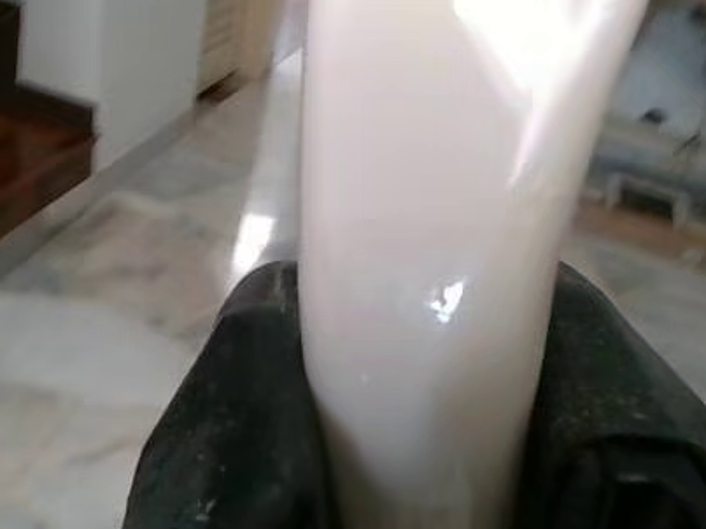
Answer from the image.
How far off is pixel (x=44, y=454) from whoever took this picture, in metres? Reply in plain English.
Pixel (x=44, y=454) lies at roughly 1.003 m from the camera.
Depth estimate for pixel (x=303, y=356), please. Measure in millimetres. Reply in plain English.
In this image, the depth of pixel (x=303, y=356) is roughly 65 mm.
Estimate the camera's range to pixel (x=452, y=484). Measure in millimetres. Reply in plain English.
Along the camera's viewing axis, pixel (x=452, y=484) is 64 mm out.
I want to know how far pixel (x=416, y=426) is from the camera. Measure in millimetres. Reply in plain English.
The z-distance from the camera to pixel (x=416, y=426) is 60 mm.
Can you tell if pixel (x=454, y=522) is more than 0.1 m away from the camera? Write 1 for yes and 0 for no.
0
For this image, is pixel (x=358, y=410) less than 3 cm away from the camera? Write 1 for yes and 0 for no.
0
